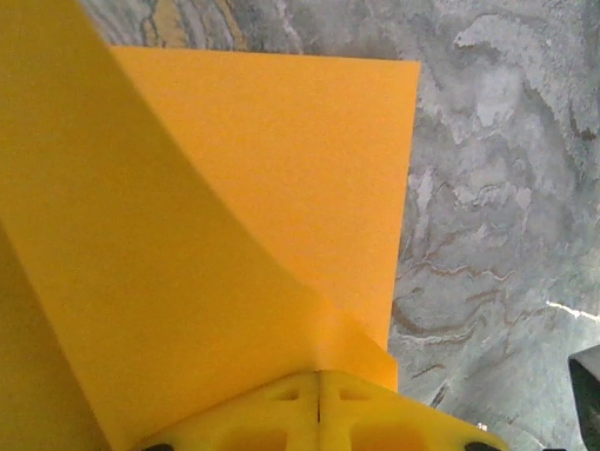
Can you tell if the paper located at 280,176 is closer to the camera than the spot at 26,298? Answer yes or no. No
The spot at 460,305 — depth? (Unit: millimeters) Around 134 mm
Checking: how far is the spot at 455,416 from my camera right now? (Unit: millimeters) Around 153 mm
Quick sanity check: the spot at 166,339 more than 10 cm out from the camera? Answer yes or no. No
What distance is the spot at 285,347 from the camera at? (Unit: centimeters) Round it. Around 8 cm
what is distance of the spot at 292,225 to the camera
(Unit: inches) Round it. Around 3 in
